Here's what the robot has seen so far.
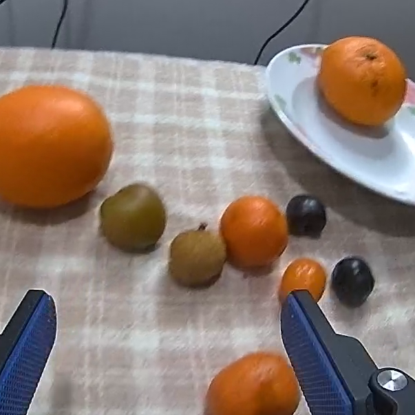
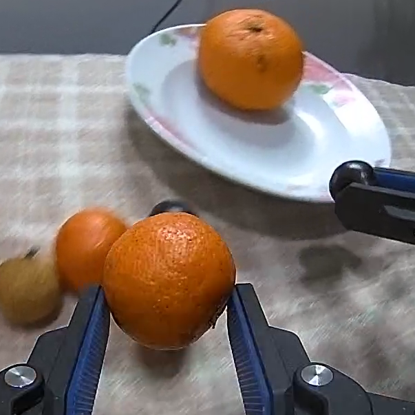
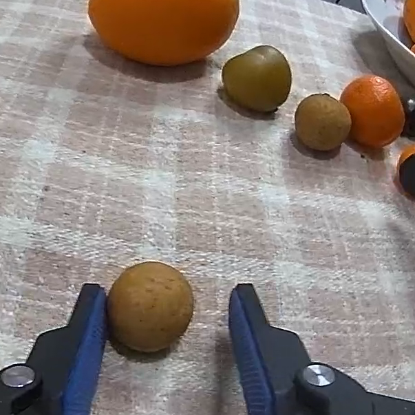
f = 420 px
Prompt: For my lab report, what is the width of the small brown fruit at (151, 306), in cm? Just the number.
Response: 2.4

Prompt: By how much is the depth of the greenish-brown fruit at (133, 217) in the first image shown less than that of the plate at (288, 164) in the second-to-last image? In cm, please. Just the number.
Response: 5.3

